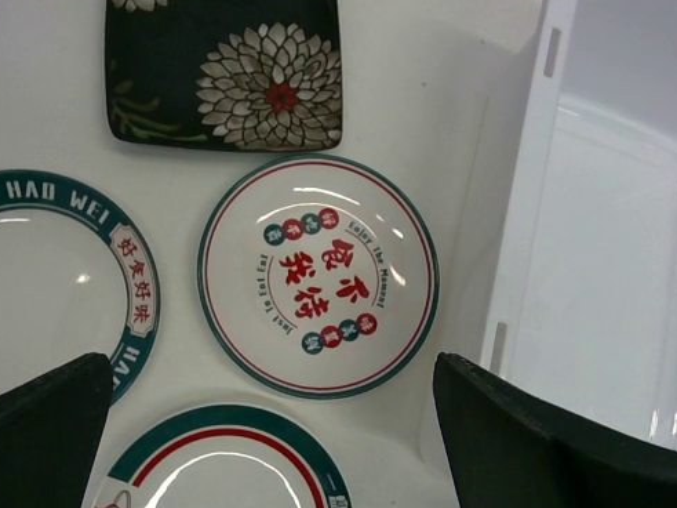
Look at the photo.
Q: What is the remaining forward travel for the fingers to reach the black floral plate at (222, 55)? Reply in plain English.
A: That'd be 369mm.
Q: Determine the left-right offset of the black floral plate at (222, 55) from the fingertips. Reply in plain English.
A: For the black floral plate at (222, 55): 53mm to the left.
Q: What is the depth value of the lettered round plate at (14, 274)? Reply in plain English.
A: I'd estimate 399mm.
Q: Determine if the lettered round plate at (14, 274) is positioned left of the end effector. (Y/N)
A: Y.
